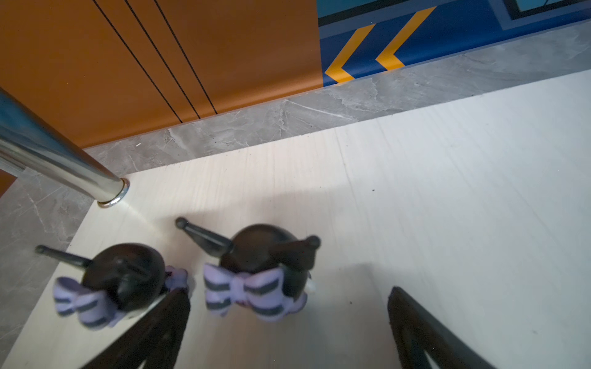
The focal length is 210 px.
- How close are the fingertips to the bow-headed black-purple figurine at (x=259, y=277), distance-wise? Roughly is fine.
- The bow-headed black-purple figurine at (x=259, y=277) sits 0.04 m from the gripper's fingertips.
